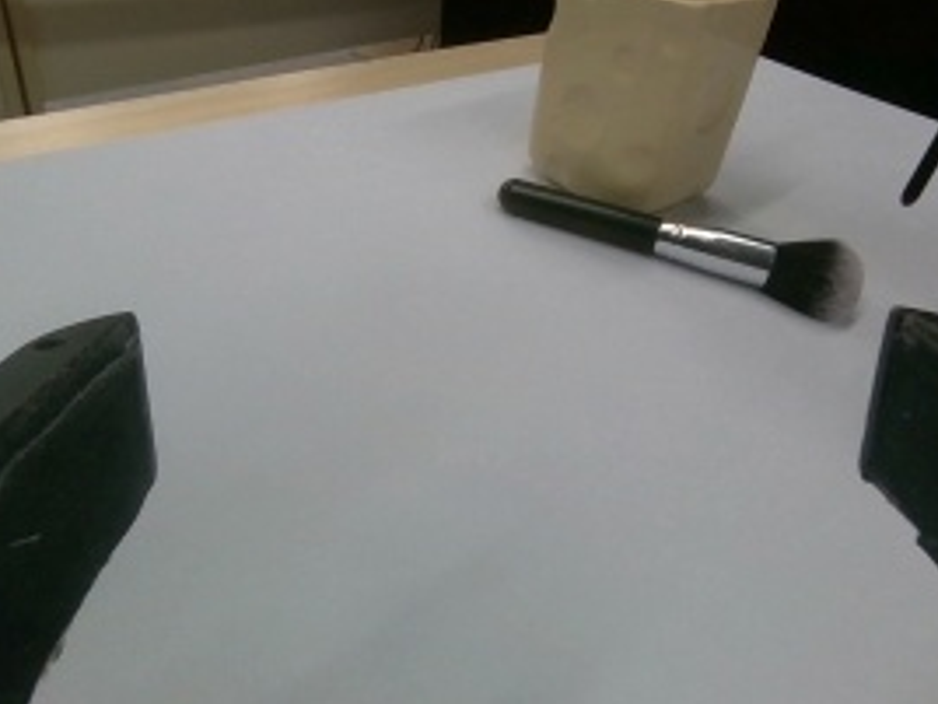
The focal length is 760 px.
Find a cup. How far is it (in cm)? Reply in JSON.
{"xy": [659, 26], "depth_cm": 32.0}
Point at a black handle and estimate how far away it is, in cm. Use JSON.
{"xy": [582, 215], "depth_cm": 35.6}
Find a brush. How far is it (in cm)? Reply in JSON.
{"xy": [803, 274], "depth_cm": 32.2}
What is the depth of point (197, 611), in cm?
19.1
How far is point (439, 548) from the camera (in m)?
0.213
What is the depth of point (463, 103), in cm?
48.0
